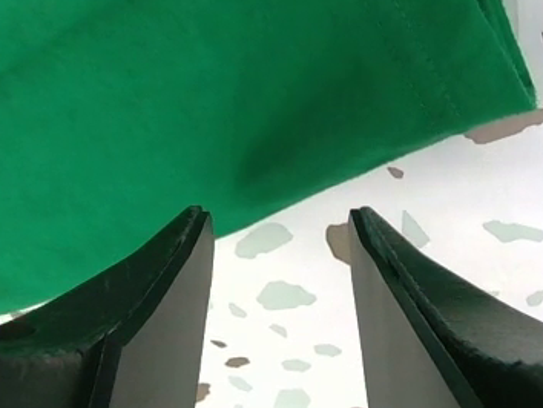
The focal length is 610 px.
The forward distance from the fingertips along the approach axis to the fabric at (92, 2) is 3.4 centimetres.
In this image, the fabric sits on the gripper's left.
